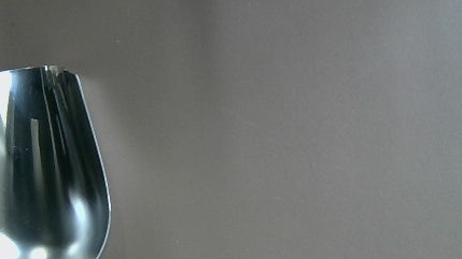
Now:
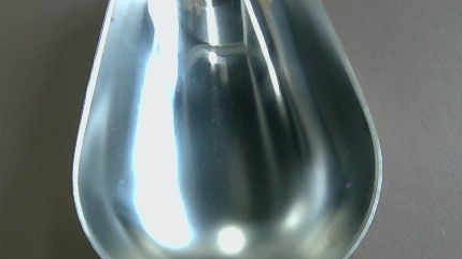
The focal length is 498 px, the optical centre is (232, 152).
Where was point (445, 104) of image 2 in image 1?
[186, 162]
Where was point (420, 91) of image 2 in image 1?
[171, 154]
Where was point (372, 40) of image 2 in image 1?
[142, 119]
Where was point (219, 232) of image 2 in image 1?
[32, 251]
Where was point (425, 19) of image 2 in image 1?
[178, 105]
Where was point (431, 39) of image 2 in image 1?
[180, 118]
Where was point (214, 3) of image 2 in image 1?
[31, 106]
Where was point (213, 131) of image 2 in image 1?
[29, 192]
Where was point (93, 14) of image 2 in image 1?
out of view
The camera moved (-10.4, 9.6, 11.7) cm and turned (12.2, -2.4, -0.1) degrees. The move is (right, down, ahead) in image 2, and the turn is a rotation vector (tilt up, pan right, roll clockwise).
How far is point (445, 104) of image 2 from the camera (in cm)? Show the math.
In image 1: (186, 162)
Lens distortion: small
Corrected for the turn = (186, 162) rotated by (-12.2, 2.4, 0.1) degrees = (206, 270)
Parallax in x = 206 - 445 = -239 px
Pixels from centre = 206 - 232 = -26 px
Depth = (focal length × move right - pixels from centre × move ahead) / parallax = (498 × (-10.4) - (-26) × 11.7) / (-239) = (-5179.2 - (-304.2)) / (-239) = -4875 / (-239) = 20.4 cm
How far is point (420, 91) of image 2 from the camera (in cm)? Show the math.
In image 1: (171, 154)
Lens distortion: small
Corrected for the turn = (171, 154) rotated by (-12.2, 2.4, 0.1) degrees = (191, 261)
Parallax in x = 191 - 420 = -229 px
Pixels from centre = 191 - 232 = -41 px
Depth = (focal length × move right - pixels from centre × move ahead) / parallax = (498 × (-10.4) - (-41) × 11.7) / (-229) = (-5179.2 - (-479.7)) / (-229) = -4699.5 / (-229) = 20.5 cm
